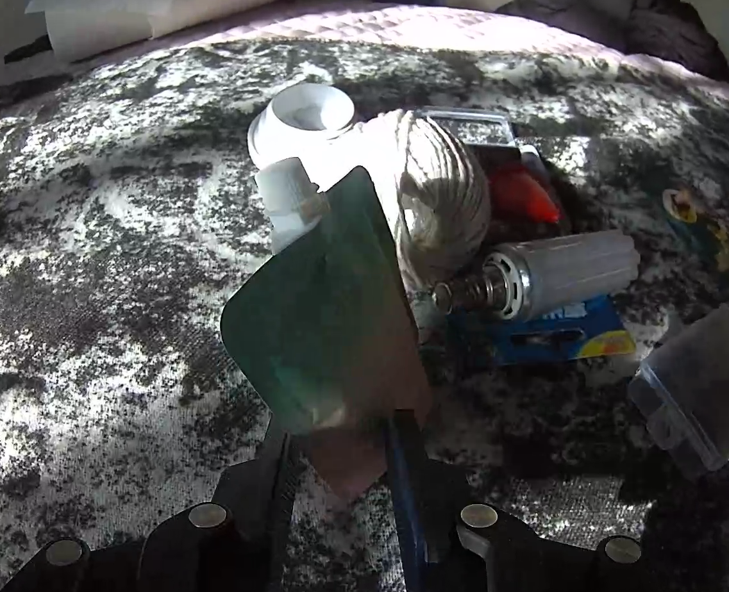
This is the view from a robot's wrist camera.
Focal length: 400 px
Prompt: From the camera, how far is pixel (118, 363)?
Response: Pixel (118, 363) sits about 14.4 cm away.

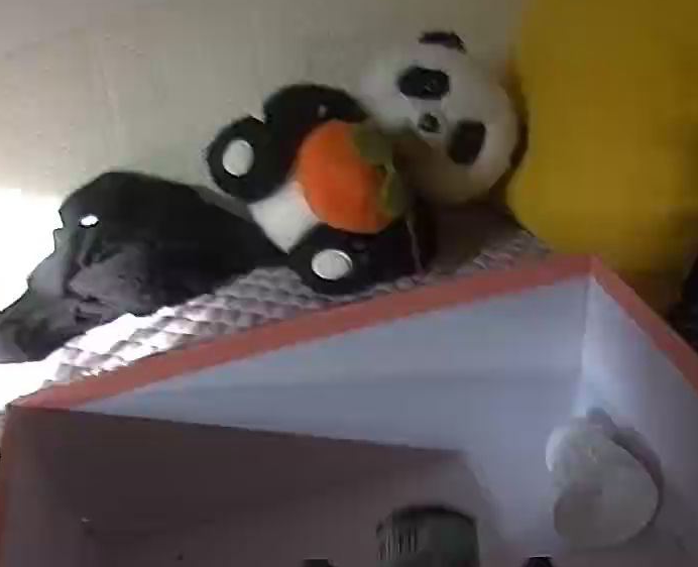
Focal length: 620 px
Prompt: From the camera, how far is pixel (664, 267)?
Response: Pixel (664, 267) sits about 44.5 cm away.

